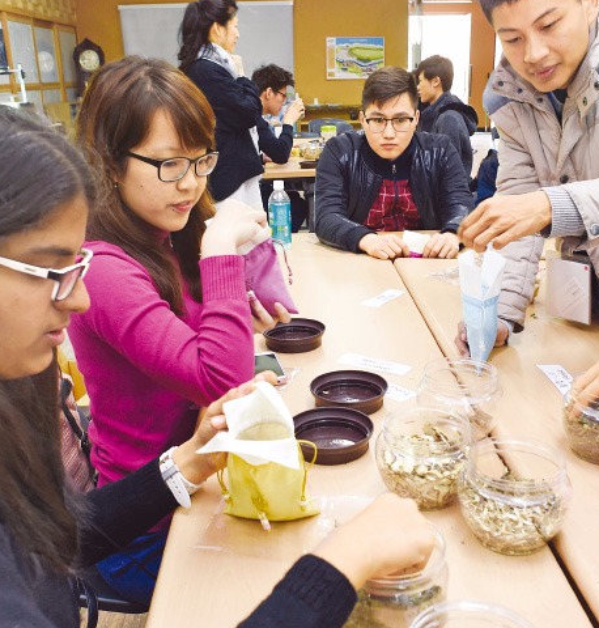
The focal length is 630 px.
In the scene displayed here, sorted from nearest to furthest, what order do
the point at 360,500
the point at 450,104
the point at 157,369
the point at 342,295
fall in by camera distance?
the point at 360,500 → the point at 157,369 → the point at 342,295 → the point at 450,104

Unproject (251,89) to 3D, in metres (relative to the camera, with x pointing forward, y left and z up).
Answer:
(3.53, 0.27, 1.27)

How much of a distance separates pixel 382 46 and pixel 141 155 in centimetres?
817

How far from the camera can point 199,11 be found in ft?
11.5

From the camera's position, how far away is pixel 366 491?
41.4 inches

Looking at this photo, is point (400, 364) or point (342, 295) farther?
point (342, 295)

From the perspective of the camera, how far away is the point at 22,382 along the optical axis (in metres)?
0.95

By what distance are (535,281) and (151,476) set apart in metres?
1.23

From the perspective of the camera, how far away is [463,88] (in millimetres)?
9259

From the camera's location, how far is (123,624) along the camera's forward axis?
190 cm

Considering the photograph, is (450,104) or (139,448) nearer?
(139,448)

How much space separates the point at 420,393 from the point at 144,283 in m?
0.58

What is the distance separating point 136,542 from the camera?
1254 mm

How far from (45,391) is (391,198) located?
2.13 meters

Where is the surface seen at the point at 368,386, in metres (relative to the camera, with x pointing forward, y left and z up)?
(1.36, -0.15, -0.15)

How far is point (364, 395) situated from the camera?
4.41 ft

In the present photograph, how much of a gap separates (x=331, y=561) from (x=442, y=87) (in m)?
4.55

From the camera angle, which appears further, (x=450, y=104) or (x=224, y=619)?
(x=450, y=104)

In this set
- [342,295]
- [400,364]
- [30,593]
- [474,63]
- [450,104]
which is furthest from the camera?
[474,63]

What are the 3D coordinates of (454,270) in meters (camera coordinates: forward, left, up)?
(2.24, -0.55, 0.16)

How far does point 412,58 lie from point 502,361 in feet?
26.3

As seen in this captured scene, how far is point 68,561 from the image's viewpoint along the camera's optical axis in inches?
37.7

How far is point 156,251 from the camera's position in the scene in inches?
54.5
